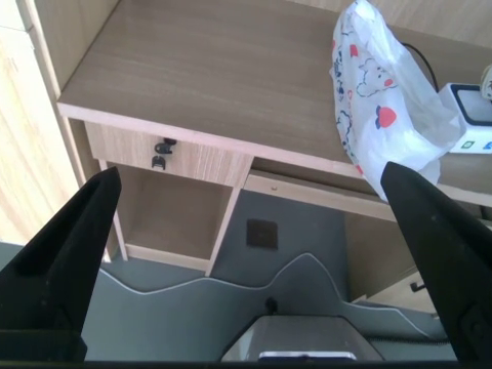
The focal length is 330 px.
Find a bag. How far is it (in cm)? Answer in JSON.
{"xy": [397, 124], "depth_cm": 41.8}
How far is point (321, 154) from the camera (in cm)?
53.1
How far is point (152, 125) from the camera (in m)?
0.511
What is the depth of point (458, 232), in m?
0.092
